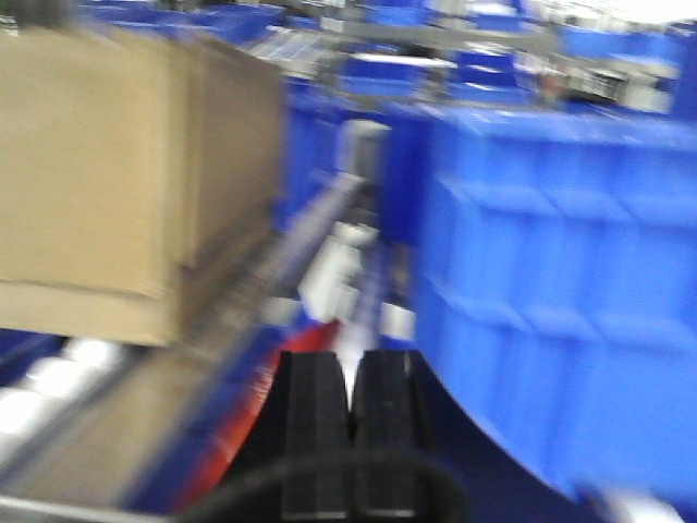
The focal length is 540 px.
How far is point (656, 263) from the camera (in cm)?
22.1
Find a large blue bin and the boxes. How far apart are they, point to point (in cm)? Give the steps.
Large blue bin: at (566, 263), depth ≈ 22.6 cm
Boxes: at (121, 175), depth ≈ 32.7 cm
Offset across the image ≈ 23.3 cm
Depth offset = 32.7 − 22.6 = 10.1 cm
Distance = √(offset across the image² + depth offset²) = √(23.3² + 10.1²) = 25.4 cm
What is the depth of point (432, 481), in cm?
7.4
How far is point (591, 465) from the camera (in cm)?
25.4
